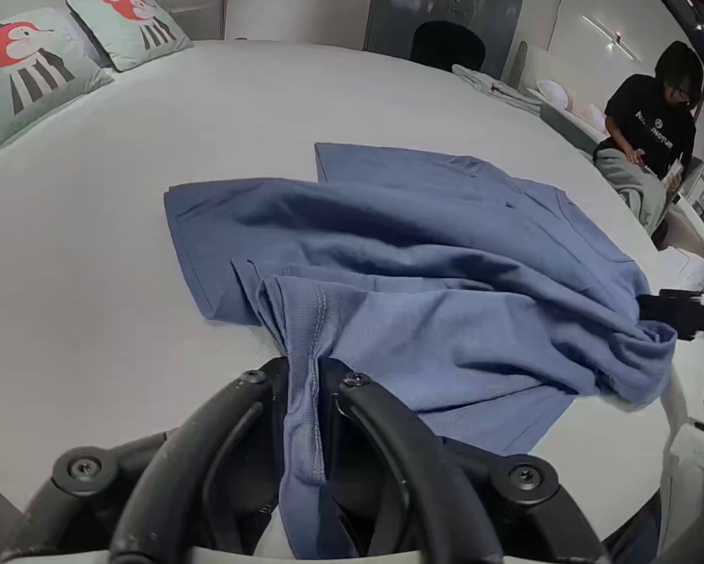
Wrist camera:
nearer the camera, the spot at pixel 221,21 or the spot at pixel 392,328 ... the spot at pixel 392,328
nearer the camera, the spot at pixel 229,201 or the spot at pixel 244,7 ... the spot at pixel 229,201
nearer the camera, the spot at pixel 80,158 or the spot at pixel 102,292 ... the spot at pixel 102,292
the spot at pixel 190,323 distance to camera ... 16 centimeters
